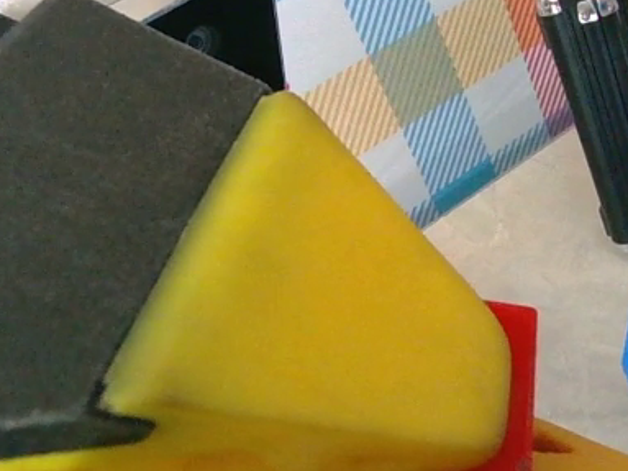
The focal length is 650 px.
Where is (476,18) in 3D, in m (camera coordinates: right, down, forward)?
(0.177, -0.236, 0.678)

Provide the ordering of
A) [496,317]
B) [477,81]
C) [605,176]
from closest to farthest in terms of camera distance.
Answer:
[496,317], [605,176], [477,81]

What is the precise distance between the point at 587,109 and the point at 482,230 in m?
0.208

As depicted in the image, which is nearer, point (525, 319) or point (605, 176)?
point (525, 319)

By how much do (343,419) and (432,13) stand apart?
0.668 meters

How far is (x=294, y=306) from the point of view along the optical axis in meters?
0.051

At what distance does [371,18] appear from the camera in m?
0.638

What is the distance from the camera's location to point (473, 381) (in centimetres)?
6.1

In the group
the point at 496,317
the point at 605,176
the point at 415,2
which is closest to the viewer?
the point at 496,317

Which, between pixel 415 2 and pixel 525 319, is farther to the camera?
pixel 415 2

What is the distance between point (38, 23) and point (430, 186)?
67.6cm

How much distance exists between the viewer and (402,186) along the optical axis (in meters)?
0.707

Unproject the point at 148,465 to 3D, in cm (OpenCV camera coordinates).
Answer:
(-1.3, 1.8, 5.3)

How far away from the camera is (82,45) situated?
6.2cm

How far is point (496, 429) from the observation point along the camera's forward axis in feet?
0.201

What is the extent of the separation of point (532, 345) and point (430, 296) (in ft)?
0.056

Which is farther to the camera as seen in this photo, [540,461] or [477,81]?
[477,81]

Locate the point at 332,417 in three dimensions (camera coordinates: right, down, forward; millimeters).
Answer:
(1, 14, 50)

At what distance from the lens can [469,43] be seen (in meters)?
0.685

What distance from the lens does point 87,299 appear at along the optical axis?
4.6cm

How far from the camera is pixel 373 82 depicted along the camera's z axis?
0.659 metres

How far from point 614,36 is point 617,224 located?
0.455 feet
